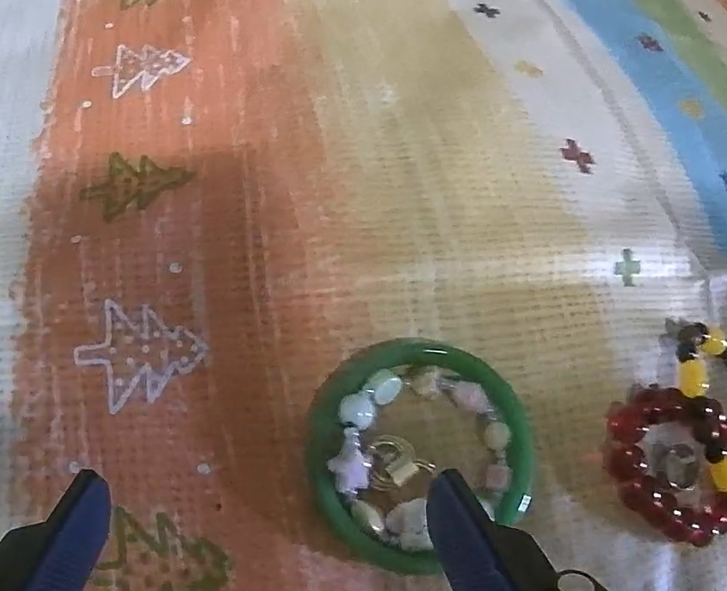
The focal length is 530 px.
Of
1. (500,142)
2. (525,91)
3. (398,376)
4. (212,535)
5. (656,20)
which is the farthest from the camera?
(656,20)

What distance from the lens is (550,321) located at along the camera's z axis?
0.19 meters

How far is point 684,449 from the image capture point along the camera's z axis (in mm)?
179

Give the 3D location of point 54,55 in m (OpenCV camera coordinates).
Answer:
(-0.138, -0.118, 0.200)

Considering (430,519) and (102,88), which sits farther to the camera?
(102,88)

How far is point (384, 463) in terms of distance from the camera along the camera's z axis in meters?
0.16

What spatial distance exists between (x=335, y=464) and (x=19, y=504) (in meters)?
0.10

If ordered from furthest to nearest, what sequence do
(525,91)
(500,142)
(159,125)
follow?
1. (525,91)
2. (500,142)
3. (159,125)

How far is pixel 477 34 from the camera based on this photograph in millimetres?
263

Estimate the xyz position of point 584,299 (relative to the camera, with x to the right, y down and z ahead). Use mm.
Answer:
(88, 0, 197)

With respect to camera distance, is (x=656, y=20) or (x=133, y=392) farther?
(x=656, y=20)

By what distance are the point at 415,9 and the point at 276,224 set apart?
167 mm

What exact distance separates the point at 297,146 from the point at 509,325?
0.10 m

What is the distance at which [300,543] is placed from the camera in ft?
0.46

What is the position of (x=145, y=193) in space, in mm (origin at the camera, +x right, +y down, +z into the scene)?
(-78, -39, 178)

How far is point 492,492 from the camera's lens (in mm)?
158

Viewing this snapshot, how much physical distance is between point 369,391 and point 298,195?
0.08 metres

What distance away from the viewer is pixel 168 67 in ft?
0.68

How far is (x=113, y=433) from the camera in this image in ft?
0.46

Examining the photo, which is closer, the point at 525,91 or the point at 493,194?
the point at 493,194

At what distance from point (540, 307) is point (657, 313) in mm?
63

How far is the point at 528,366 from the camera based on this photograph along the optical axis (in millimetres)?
180
